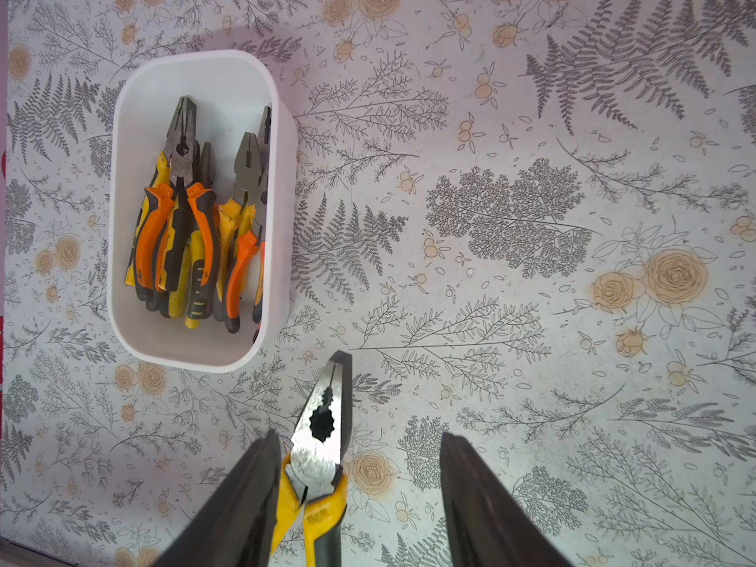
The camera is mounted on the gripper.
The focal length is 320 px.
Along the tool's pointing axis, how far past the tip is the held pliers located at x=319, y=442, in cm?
Close to 3.1 centimeters.
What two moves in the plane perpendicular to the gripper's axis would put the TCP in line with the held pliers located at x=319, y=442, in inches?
You'd move 0.6 inches to the left and 1.3 inches down.
